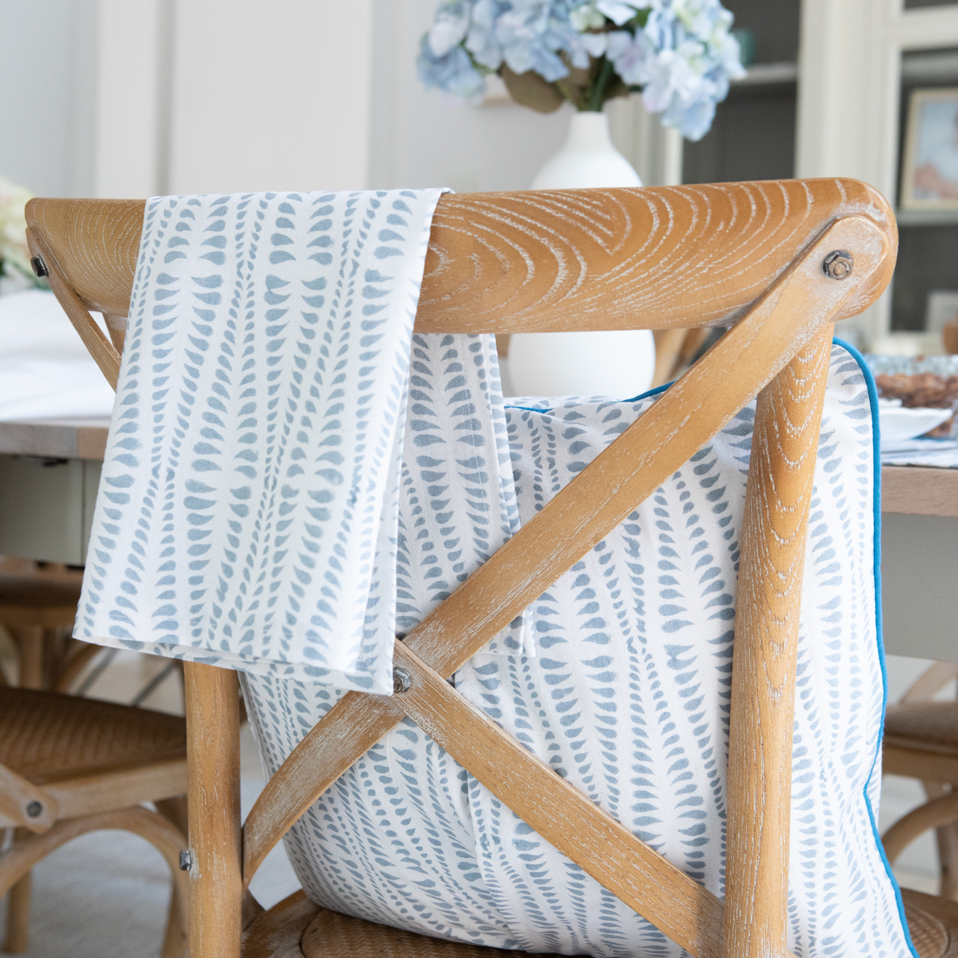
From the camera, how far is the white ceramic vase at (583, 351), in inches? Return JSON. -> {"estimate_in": 46.7}
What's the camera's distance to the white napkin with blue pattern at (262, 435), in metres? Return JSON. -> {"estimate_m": 0.761}
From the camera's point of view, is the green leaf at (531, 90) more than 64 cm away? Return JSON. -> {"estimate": true}
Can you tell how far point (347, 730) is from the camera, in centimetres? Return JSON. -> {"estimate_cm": 80.4}
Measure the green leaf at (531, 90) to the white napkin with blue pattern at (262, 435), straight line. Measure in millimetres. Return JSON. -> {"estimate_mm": 615}
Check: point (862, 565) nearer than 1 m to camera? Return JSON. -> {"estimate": true}
